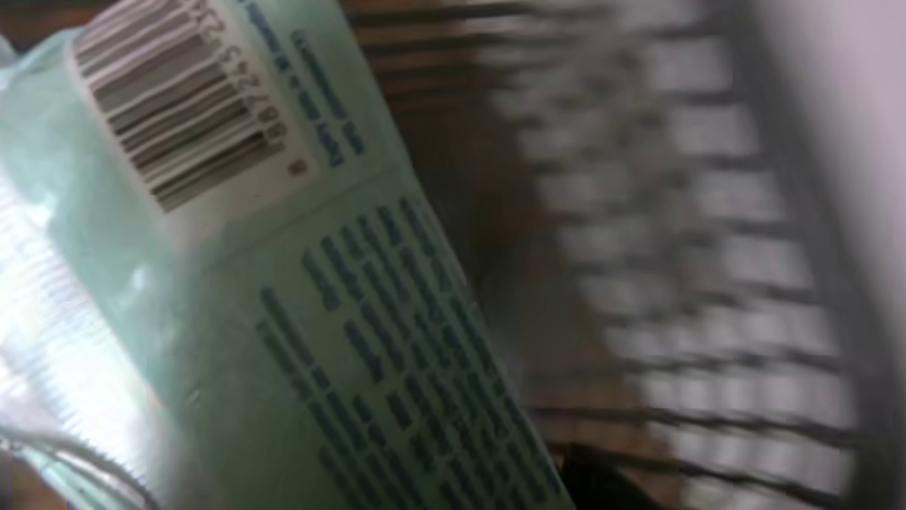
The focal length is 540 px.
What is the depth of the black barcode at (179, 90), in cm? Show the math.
Actual span: about 1.5 cm
Opposite edges: (113, 135), (220, 63)
Span in the image = sqrt((220 - 113)^2 + (135 - 63)^2) = 129 px
Depth = focal length * actual span / span in the image = 540 * 1.5 / 129 = 6.3 cm
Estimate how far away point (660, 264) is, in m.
0.297
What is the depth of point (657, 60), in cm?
25.3
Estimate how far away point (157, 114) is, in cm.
6.1
